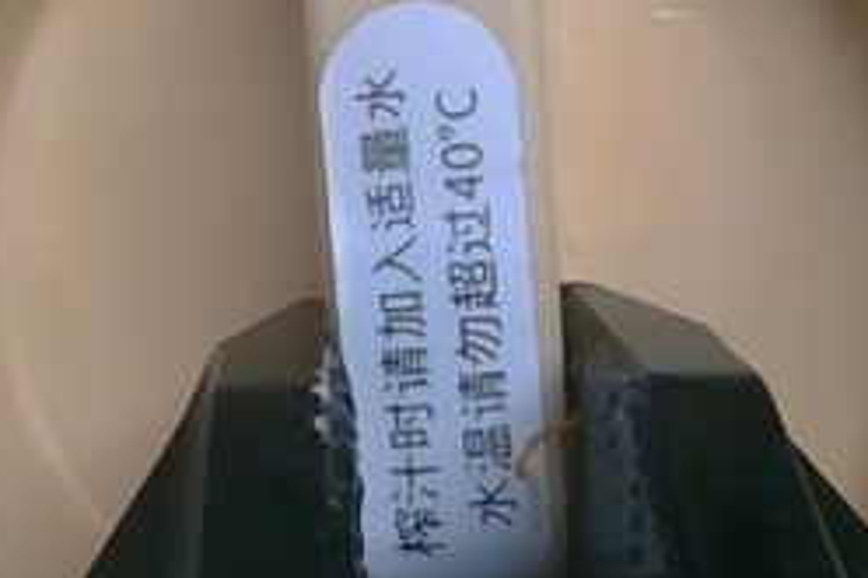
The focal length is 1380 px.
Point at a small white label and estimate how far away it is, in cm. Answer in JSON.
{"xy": [421, 85], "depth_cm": 9.0}
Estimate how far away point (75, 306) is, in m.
0.115
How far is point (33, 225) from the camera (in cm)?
11.4
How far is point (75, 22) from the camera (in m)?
0.115
